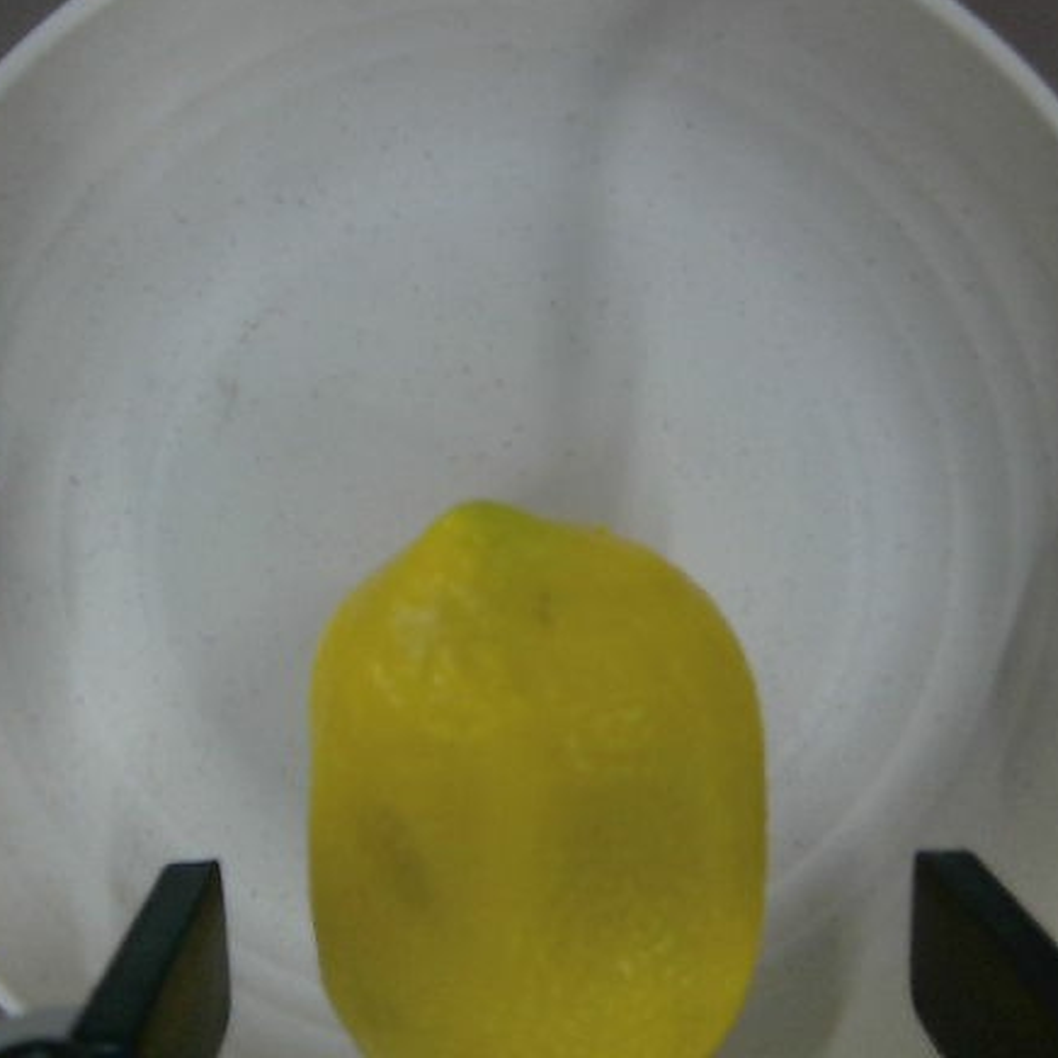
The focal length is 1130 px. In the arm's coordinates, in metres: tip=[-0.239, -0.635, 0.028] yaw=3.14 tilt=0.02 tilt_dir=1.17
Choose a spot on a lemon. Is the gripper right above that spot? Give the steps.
Lemon: pixel (539, 743)
Spot straight below the gripper: (561, 881)
Offset right in the picture ≈ -0.004 m
Offset up in the picture ≈ 0.032 m
Picture right, in the arm's axes = (cos(yaw), sin(yaw)) = (cos(3.14), sin(3.14)) = (-1.000, 0.002)
Picture up, in the arm's axes = (-sin(yaw), cos(yaw)) = (-0.002, -1.000)
Move = offset right · picture right + offset up · picture up = -0.004 · (-1.000, 0.002) + 0.032 · (-0.002, -1.000) = (0.004, -0.032) m
Goal = tip + move = (-0.239, -0.635) + (0.004, -0.032) = (-0.235, -0.667) m
Length of the move = √(0.004² + (-0.032)²) = 0.032 m
Lined up (within 0.02 m)? 0.032 ≥ 0.02, so no
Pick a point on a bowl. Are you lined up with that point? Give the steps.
Bowl: pixel (636, 214)
Spot straight below the gripper: (561, 881)
Offset right in the picture ≈ 0.014 m
Offset up in the picture ≈ 0.094 m
Picture right, in the arm's axes = (cos(yaw), sin(yaw)) = (cos(3.14), sin(3.14)) = (-1.000, 0.002)
Picture up, in the arm's axes = (-sin(yaw), cos(yaw)) = (-0.002, -1.000)
Move = offset right · picture right + offset up · picture up = 0.014 · (-1.000, 0.002) + 0.094 · (-0.002, -1.000) = (-0.014, -0.094) m
Goal = tip + move = (-0.239, -0.635) + (-0.014, -0.094) = (-0.253, -0.729) m
Length of the move = √((-0.014)² + (-0.094)²) = 0.095 m
Lined up (within 0.02 m)? 0.095 ≥ 0.02, so no
